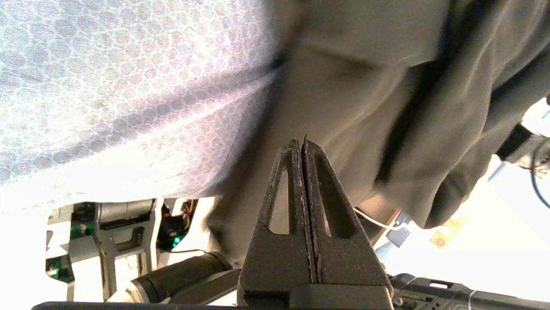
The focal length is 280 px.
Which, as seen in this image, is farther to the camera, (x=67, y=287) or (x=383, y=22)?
(x=67, y=287)

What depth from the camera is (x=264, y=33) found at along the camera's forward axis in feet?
0.557

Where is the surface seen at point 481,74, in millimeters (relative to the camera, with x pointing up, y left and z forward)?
(68, -164, 221)

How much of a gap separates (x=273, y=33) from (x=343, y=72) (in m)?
0.051

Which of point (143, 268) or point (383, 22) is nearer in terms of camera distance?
point (383, 22)

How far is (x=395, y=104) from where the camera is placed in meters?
0.222

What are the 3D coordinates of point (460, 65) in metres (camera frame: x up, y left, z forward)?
(0.067, -0.132, 0.199)

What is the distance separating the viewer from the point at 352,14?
170 mm

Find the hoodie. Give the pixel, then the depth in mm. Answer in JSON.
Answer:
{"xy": [365, 85], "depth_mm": 183}

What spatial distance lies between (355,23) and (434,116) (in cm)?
10.3

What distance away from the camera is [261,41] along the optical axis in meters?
0.172

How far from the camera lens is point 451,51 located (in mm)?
200

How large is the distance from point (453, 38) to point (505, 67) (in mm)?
91

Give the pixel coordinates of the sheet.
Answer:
(107,85)

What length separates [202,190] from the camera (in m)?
0.239

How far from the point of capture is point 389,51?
0.174 meters

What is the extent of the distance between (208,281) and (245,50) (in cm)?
36.0

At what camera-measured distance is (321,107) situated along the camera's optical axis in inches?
7.42
